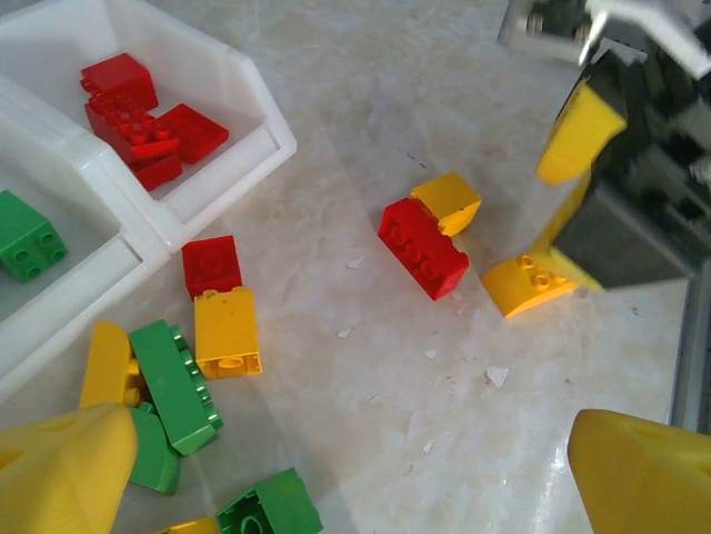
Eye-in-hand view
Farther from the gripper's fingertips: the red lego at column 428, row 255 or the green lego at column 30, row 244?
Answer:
The green lego.
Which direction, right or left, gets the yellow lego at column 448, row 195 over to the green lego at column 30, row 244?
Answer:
Left.
